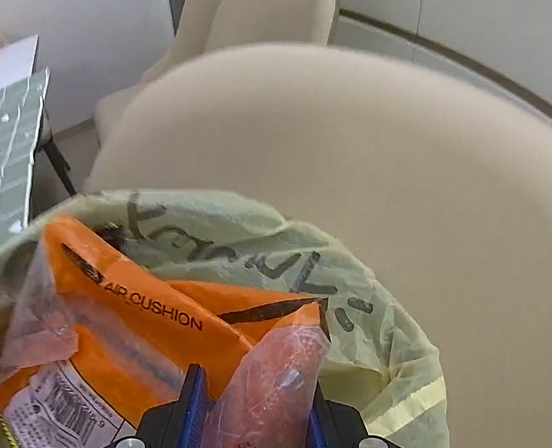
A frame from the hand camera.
farther from camera (the bin liner at column 378, row 311 vs the orange air-cushion bag at column 126, row 342): the bin liner
Euclidean the point at column 458, row 48–the bin liner at column 378, row 311: 23.0 inches
estimated 3D distance, the trash bag at column 362, row 344 to the orange air-cushion bag at column 126, row 342: 3.8 inches
the point at column 110, row 161/the point at column 301, row 89 closer to camera: the point at column 301, row 89
d(the point at column 319, row 29, the point at column 110, row 161): 19.6 inches
the trash bag at column 362, row 344 range from camera: 6.1 inches
